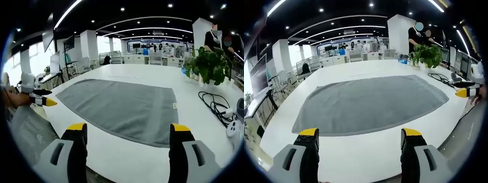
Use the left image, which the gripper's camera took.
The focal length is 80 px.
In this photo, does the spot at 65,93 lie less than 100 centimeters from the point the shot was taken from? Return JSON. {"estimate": true}
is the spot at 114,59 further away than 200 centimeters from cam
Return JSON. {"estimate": true}
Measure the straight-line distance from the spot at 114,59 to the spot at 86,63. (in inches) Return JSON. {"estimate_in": 54.2}
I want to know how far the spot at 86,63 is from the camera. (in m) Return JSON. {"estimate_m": 3.221}
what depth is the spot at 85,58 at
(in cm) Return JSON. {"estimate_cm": 318.1}
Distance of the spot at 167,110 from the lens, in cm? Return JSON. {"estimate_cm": 26.6}
